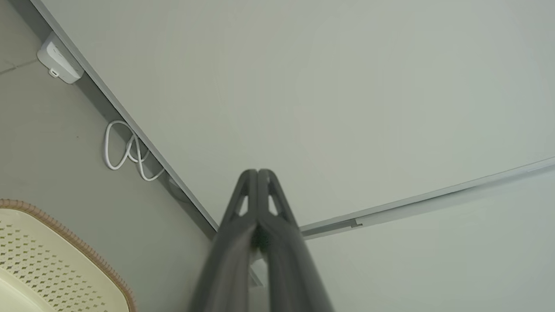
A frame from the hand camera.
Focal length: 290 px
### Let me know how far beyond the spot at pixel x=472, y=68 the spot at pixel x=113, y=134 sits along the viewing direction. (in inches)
4.1 inches

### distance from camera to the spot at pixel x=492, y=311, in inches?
43.8 inches

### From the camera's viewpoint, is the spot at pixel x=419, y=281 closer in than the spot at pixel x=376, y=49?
no

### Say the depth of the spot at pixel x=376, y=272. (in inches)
40.3 inches

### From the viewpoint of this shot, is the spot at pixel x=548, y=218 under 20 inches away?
no

